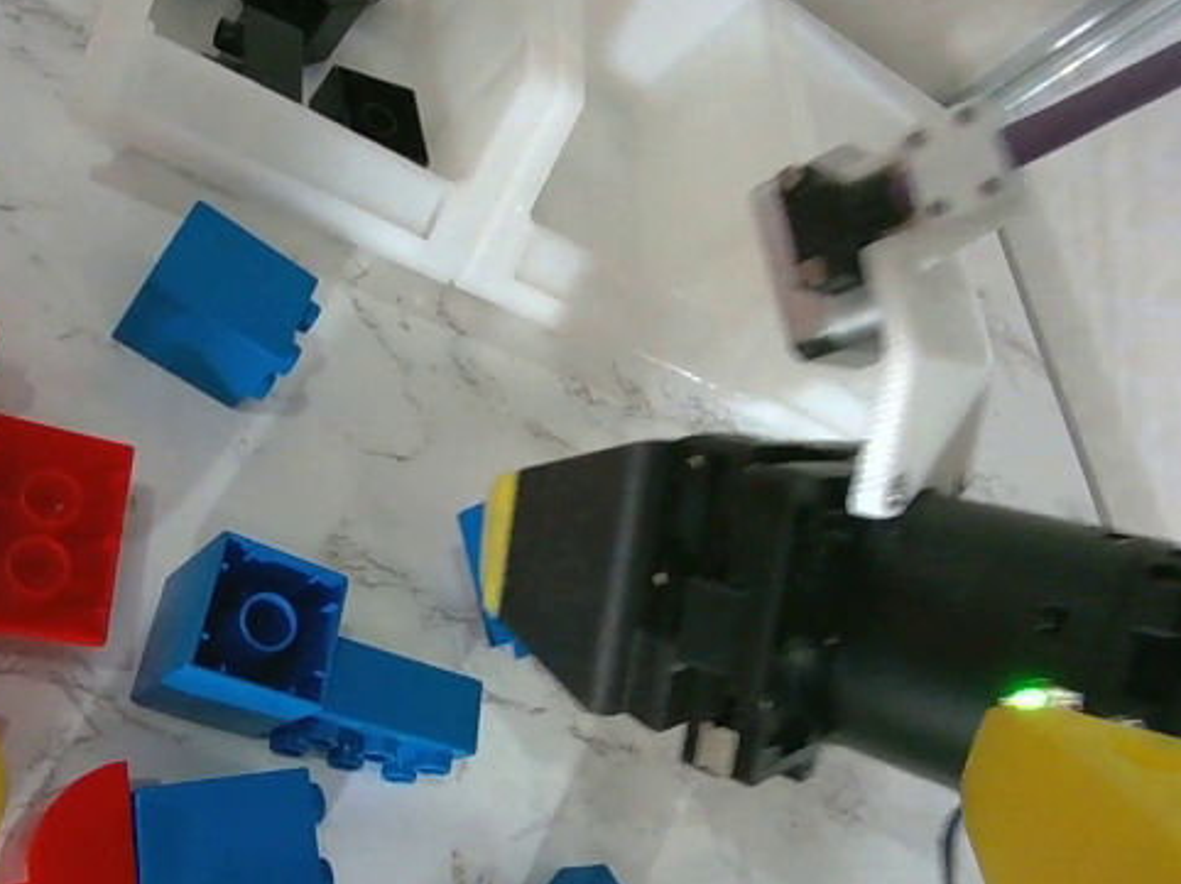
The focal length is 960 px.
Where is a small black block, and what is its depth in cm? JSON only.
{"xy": [373, 106], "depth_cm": 31.3}
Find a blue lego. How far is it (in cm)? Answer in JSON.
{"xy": [221, 307], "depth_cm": 24.3}
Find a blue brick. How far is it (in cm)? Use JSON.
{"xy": [233, 870], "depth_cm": 19.3}
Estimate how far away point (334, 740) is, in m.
0.221
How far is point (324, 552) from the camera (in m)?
0.271
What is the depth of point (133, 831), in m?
0.186
